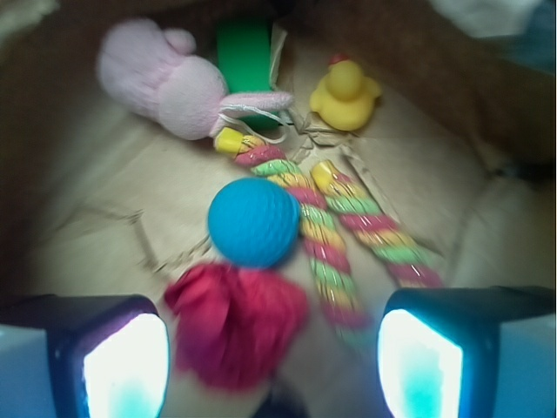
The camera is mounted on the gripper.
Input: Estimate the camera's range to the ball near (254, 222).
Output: 12.0 centimeters
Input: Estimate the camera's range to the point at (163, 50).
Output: 12.4 centimeters
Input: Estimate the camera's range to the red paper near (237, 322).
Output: 10.9 centimeters
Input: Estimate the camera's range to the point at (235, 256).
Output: 12.3 centimeters
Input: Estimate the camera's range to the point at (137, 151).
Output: 16.3 centimeters
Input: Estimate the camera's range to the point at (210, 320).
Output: 9.5 centimeters
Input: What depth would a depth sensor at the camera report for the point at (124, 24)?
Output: 12.5 centimeters
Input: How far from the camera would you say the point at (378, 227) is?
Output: 13.4 centimeters
